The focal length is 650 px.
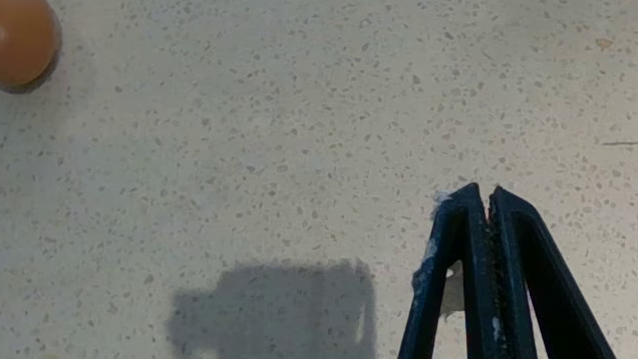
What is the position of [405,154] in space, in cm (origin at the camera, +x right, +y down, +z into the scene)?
(4.7, -1.3, 34.4)

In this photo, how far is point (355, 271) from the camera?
32.7 cm

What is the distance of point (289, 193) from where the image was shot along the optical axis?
348 millimetres

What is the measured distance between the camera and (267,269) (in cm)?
33.5

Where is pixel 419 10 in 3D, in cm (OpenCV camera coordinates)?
(5.9, -9.7, 37.5)

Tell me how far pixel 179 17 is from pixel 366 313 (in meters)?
0.205

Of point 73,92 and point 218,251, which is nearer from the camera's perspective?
point 218,251

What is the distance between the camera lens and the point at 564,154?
1.083 feet

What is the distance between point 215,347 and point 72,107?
160mm

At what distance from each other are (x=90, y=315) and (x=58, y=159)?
90 mm

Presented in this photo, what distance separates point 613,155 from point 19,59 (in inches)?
12.54

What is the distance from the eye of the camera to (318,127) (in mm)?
358

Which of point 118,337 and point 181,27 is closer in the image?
point 118,337

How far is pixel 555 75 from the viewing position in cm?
34.7

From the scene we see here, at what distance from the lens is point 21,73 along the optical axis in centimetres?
37.5

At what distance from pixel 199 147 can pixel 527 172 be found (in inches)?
7.00

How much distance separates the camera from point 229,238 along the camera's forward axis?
345mm

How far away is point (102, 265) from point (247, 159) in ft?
0.302

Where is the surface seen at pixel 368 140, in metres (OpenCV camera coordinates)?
(0.028, -0.021, 0.351)

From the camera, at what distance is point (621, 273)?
30.3 cm

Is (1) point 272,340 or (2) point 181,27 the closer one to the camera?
(1) point 272,340
